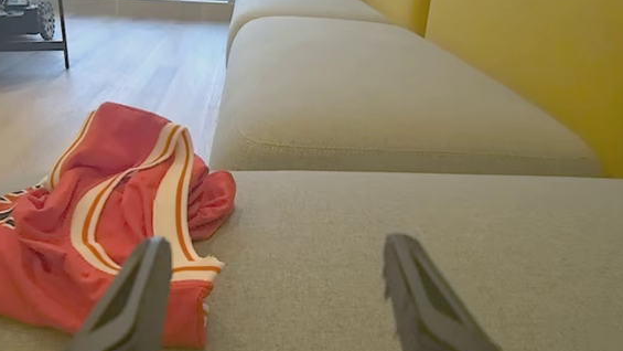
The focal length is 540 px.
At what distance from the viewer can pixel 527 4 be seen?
1160 millimetres

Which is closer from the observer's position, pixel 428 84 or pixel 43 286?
pixel 43 286

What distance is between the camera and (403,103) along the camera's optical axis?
0.86 m

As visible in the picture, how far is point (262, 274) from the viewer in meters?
0.36

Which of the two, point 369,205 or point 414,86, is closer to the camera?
point 369,205

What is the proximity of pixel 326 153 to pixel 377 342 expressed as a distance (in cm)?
45.2

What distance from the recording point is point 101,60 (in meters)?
2.57

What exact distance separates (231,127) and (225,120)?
0.05m

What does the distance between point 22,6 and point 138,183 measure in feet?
9.75

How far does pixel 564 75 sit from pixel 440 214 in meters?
0.67

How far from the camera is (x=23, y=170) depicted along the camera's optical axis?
138.3cm

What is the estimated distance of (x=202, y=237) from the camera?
39.7 centimetres

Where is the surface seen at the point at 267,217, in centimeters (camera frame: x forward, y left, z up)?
(43.8, 3.6, -3.5)

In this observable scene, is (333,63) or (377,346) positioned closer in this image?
(377,346)

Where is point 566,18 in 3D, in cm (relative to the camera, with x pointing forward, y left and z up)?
(101.0, -45.6, 28.1)

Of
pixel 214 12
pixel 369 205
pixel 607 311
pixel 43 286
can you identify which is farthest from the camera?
pixel 214 12

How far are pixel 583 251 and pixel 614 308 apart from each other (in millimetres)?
73

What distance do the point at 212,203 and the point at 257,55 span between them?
0.81 m

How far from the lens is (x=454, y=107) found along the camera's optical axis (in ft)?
2.84

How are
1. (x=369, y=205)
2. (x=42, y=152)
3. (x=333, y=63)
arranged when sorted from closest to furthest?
(x=369, y=205)
(x=333, y=63)
(x=42, y=152)

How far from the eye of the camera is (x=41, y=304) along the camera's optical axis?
28.9 cm

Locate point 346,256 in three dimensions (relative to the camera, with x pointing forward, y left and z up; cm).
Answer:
(39.0, -2.6, -5.9)

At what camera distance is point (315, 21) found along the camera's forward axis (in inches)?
64.24
